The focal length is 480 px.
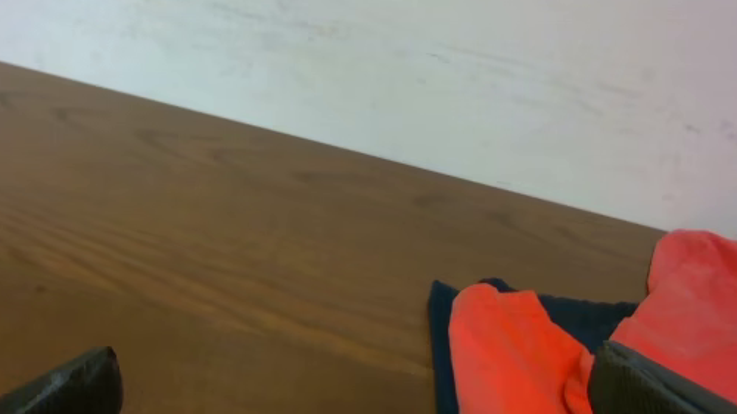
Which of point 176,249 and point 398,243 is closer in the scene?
point 176,249

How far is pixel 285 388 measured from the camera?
0.957 feet

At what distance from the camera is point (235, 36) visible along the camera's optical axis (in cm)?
57.4

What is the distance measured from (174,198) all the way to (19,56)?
1.362 feet

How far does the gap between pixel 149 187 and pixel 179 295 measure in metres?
0.157

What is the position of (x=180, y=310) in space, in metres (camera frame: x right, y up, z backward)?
(-0.131, -0.072, -0.328)

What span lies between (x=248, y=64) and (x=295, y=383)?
42.2 centimetres

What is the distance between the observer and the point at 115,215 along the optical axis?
402mm

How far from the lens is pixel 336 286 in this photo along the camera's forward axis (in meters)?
0.384

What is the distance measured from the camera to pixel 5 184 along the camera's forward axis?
1.330 ft

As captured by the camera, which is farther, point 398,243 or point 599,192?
point 599,192

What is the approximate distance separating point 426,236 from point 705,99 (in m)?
0.331

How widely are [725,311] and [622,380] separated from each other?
1.515ft

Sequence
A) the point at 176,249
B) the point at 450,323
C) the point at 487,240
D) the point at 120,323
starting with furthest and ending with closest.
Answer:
the point at 487,240 → the point at 176,249 → the point at 450,323 → the point at 120,323

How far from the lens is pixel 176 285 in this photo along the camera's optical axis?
348 millimetres

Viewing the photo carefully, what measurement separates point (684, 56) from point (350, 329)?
443 mm

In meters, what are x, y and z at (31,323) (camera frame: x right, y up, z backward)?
(-0.212, -0.073, -0.291)

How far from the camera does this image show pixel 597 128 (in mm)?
546

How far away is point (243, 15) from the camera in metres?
0.562

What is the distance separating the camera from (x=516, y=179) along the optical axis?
590 millimetres

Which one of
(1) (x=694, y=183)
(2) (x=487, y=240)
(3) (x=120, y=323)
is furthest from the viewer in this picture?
(1) (x=694, y=183)

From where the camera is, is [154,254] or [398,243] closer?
[154,254]

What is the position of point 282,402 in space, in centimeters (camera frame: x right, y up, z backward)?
(-5.2, -11.7, -28.3)
